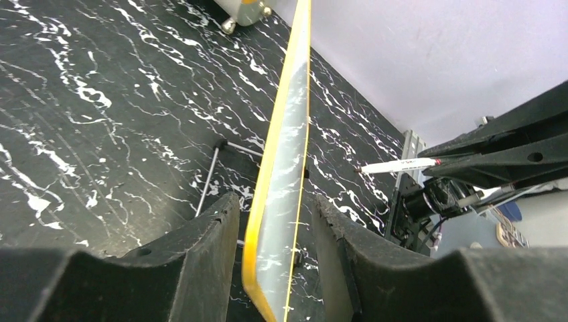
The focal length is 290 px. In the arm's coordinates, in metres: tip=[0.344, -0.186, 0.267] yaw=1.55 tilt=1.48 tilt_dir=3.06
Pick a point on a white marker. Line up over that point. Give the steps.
White marker: pixel (418, 164)
Going straight down, the gripper lands at: (158, 282)
Error right in the picture ≈ 0.152 m
Error up in the picture ≈ 0.075 m
Picture right, in the arm's axes = (cos(yaw), sin(yaw)) = (cos(1.55), sin(1.55)) = (0.021, 1.000)
Picture up, in the arm's axes = (-sin(yaw), cos(yaw)) = (-1.000, 0.021)
Move = error right × picture right + error up × picture up = 0.152 × (0.021, 1.000) + 0.075 × (-1.000, 0.021) = (-0.072, 0.154) m
Target = tip + move = (0.344, -0.186) + (-0.072, 0.154) = (0.272, -0.032) m
Length of the move = √((-0.072)² + 0.154²) = 0.170 m
Lined up before moving (within 0.02 m)? 0.170 ≥ 0.02, so no
